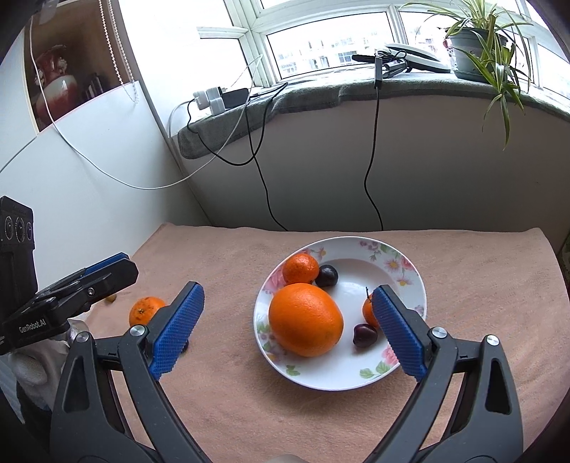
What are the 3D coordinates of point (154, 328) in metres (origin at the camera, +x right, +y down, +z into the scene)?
(-0.053, 0.041, 0.069)

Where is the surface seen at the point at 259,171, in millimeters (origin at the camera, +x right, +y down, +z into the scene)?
(-58, -115, 463)

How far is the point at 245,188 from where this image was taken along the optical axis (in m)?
0.519

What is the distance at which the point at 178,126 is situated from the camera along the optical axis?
0.521m

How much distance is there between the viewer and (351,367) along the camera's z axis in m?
0.161

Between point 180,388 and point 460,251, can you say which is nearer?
point 180,388

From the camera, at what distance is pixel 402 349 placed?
0.070 meters

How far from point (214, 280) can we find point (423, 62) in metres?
0.698

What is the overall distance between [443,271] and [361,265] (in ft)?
0.358

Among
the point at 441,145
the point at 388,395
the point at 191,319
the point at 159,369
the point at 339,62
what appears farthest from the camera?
the point at 339,62

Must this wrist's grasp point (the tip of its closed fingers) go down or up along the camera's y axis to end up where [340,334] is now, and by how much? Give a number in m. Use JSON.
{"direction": "down", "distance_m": 0.060}

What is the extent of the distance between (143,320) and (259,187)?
370 mm

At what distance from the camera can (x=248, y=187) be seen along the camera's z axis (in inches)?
20.23

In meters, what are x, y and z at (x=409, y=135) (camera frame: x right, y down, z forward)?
(0.212, -0.154, 0.312)

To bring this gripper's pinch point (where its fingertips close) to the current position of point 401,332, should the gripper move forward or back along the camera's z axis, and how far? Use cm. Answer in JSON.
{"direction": "back", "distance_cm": 5.5}

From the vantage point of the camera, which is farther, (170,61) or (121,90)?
(170,61)

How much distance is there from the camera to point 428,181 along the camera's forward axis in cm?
34.8

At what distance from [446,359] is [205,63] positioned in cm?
88.7

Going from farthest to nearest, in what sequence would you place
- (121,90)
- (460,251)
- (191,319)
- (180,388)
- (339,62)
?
1. (339,62)
2. (121,90)
3. (460,251)
4. (180,388)
5. (191,319)

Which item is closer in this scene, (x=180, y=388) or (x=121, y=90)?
(x=180, y=388)

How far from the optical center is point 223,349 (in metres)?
0.228

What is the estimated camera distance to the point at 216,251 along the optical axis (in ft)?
1.217

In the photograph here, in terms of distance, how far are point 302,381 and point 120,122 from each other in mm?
610

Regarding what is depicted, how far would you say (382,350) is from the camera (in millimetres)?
163

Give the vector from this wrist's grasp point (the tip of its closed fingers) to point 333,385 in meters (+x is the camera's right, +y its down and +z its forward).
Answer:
(0.038, 0.097, 0.015)

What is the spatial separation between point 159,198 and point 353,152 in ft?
1.603

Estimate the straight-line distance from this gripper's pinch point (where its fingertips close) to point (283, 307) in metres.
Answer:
0.065
